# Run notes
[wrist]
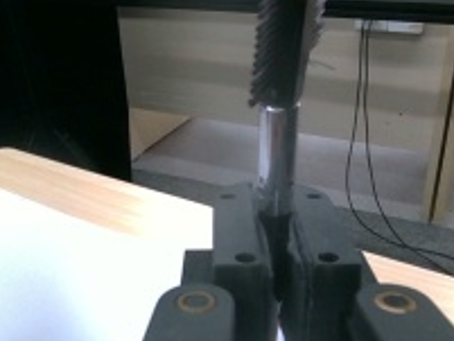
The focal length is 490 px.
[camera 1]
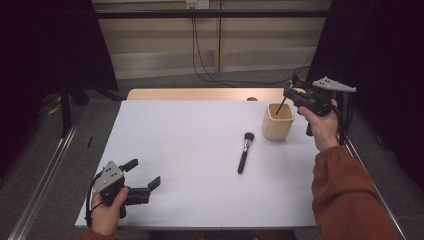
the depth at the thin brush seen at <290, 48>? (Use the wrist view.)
0.08m

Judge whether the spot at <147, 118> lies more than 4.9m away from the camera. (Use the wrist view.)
no

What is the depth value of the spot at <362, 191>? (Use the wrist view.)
1.58m

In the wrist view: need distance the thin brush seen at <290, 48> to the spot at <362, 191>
1.56m

